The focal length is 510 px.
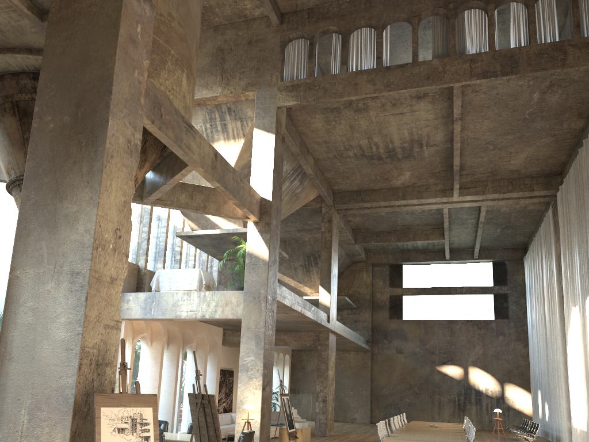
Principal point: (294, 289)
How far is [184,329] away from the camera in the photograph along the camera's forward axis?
55.2ft

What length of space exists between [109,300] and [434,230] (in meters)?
20.6

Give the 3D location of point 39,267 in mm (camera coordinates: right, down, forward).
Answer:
(-2784, -241, 5529)

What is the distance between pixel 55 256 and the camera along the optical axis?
18.0 ft

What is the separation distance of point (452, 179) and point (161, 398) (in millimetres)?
12688

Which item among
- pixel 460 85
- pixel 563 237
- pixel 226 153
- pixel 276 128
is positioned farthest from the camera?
pixel 563 237

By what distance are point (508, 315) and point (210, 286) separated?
1781 centimetres

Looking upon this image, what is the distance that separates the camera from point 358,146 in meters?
16.2

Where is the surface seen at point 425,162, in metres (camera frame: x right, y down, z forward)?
(4.44, -4.30, 17.14)

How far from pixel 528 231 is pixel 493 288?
3929mm

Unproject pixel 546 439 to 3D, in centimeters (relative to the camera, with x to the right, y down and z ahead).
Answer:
(1070, 636, 2145)

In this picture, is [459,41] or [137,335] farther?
[137,335]

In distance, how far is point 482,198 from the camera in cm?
1859

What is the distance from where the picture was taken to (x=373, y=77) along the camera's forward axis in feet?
40.7

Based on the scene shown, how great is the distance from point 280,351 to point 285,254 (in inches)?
382

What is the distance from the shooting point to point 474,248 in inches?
1003

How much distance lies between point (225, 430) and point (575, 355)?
1092 cm

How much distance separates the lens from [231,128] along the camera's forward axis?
563 inches

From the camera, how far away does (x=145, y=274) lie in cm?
1505

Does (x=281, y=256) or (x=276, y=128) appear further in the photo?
(x=281, y=256)

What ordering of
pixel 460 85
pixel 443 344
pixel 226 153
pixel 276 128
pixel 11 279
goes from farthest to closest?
pixel 443 344 → pixel 226 153 → pixel 276 128 → pixel 460 85 → pixel 11 279

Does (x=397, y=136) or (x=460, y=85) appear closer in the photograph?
(x=460, y=85)

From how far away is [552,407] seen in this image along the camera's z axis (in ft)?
62.6
